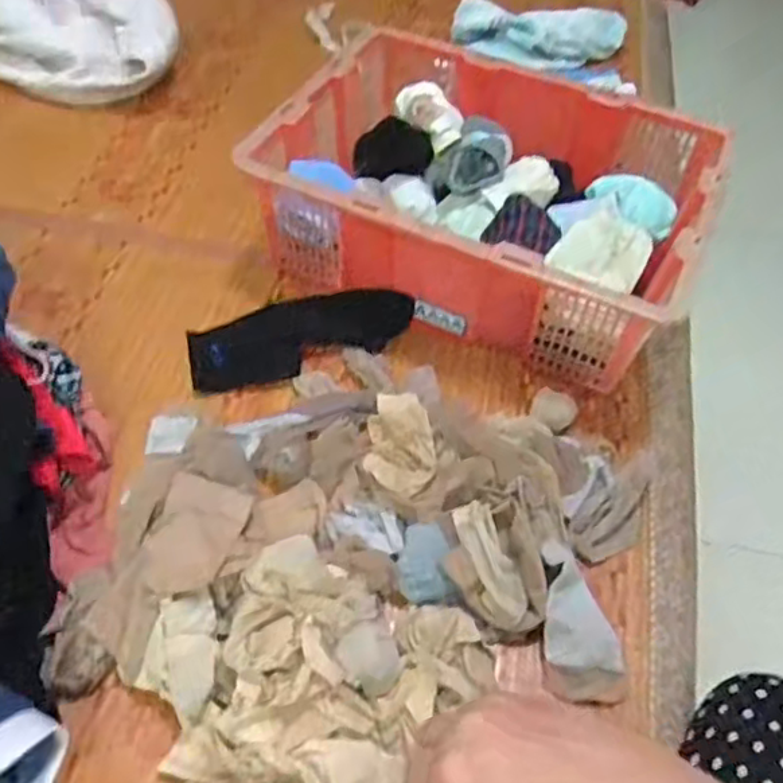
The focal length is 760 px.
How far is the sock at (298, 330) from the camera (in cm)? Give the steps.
Edge pixels: (189, 362), (413, 312)
Physical size ~ 24.5 cm
Apparent size = sqrt((413 - 189)**2 + (362 - 312)**2) = 230 px
Distance from the camera = focal length * physical size / apparent size = 760 * 24.5 / 230 = 81.0 cm
